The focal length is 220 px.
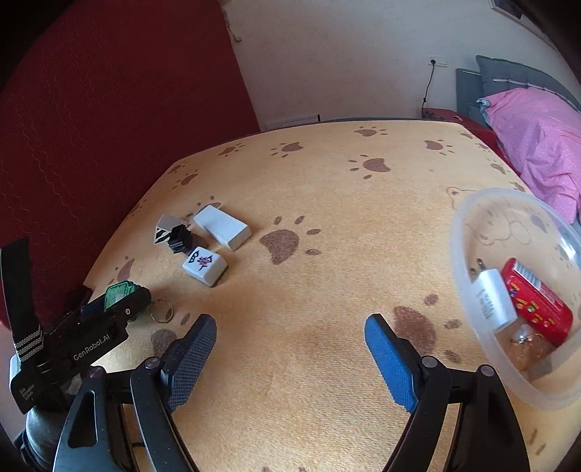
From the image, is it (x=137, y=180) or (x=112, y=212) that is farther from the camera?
(x=137, y=180)

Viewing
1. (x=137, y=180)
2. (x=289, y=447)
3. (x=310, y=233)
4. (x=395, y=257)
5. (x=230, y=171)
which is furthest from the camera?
(x=137, y=180)

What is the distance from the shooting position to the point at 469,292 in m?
0.109

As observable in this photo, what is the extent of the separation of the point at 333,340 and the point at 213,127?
985 mm

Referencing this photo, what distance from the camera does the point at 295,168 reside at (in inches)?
12.39

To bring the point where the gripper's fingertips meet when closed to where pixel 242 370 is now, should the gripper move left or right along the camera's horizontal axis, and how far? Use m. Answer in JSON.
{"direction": "left", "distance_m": 0.037}

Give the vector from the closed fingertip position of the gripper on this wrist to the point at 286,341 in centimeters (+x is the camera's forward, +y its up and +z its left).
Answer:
(2.7, -2.6, 0.5)

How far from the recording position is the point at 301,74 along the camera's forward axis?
1.148 metres

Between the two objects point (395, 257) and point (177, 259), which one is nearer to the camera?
point (395, 257)

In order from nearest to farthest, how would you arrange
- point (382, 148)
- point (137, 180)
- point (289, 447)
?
point (289, 447), point (382, 148), point (137, 180)

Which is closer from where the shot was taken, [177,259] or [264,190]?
[177,259]

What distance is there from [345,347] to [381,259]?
8.2 centimetres

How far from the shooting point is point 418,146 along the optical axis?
0.297m

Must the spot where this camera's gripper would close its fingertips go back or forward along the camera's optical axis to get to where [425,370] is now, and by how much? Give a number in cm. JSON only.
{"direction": "back", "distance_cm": 6.4}

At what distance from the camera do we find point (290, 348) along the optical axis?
15.3 centimetres

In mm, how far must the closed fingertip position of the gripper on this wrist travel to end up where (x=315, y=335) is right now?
36

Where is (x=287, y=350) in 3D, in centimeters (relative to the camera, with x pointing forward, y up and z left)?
(15.2, -6.8, 0.3)

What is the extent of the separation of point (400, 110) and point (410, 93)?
6.43 inches

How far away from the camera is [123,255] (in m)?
0.298

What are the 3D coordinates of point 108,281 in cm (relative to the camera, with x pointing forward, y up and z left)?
(26.5, -3.9, 29.0)

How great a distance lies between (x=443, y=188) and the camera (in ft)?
0.726

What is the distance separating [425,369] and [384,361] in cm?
2.3

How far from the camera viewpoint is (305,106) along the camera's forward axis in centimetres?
132.9

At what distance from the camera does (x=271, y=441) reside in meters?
0.110

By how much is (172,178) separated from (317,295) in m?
0.461

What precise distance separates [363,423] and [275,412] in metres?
0.058

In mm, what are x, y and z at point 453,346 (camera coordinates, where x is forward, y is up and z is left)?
(118, -64, -114)
